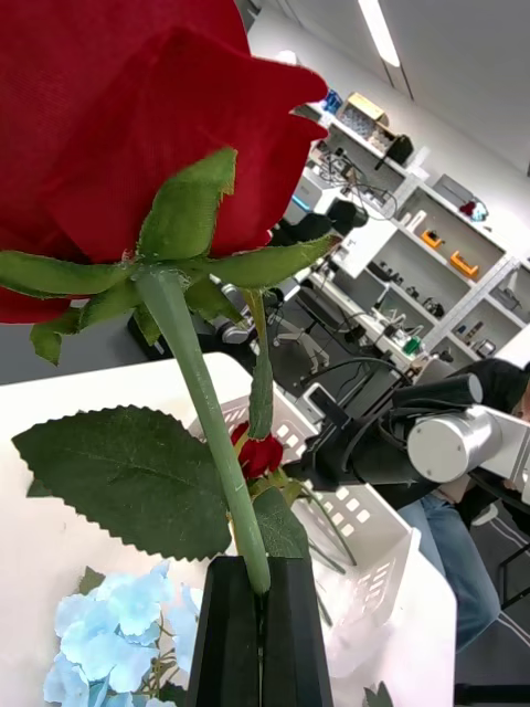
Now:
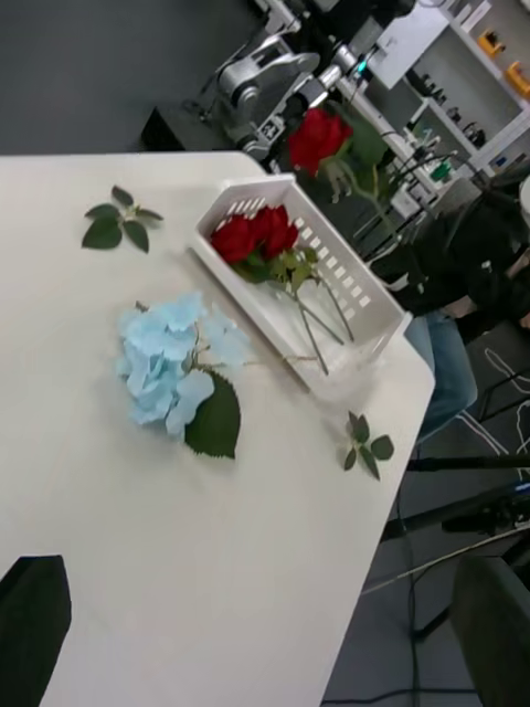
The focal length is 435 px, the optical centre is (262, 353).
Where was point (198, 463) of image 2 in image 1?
out of view
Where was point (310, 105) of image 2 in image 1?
[285, 297]
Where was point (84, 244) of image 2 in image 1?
[29, 494]
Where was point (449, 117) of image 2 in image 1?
[409, 295]
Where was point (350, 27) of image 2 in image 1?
[315, 235]
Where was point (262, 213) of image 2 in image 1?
[243, 428]
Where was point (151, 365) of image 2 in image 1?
[92, 694]
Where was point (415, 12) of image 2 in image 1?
[369, 223]
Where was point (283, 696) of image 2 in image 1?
out of view
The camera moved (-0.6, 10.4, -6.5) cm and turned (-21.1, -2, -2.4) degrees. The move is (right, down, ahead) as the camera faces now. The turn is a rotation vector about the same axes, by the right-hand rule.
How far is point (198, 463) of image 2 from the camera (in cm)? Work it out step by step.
In image 1: out of view, so can't triangulate
Depth by eye ≈ 49.5 cm
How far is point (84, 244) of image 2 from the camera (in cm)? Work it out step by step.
In image 1: (29, 494)
Lens distortion: small
With the camera's turn undone = (29, 494) rotated by (21.1, 2, 2.4) degrees = (56, 319)
Parallax in y = 319 − 244 = 75 px
Pixels from centre = 319 − 353 = -34 px
Depth = (focal length × move down − pixels from centre × move ahead) ÷ parallax = (435 × 10.4 − (-34) × (-6.5)) ÷ 75 = (4524 − 221) ÷ 75 = 4303 ÷ 75 = 57.4 cm
